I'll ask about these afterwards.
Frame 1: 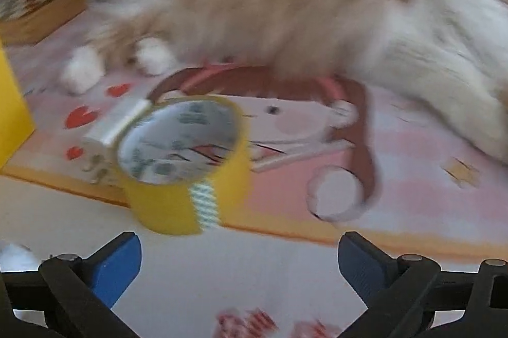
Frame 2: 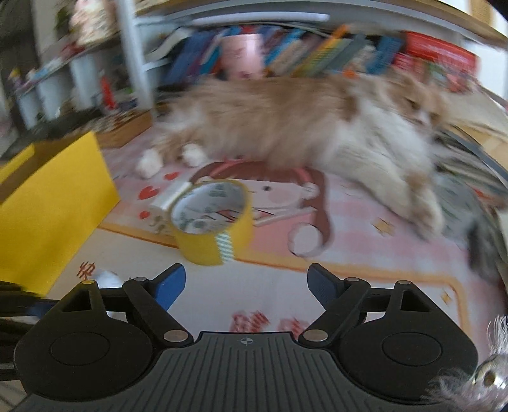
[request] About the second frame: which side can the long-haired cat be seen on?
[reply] right
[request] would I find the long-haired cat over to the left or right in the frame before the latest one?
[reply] right
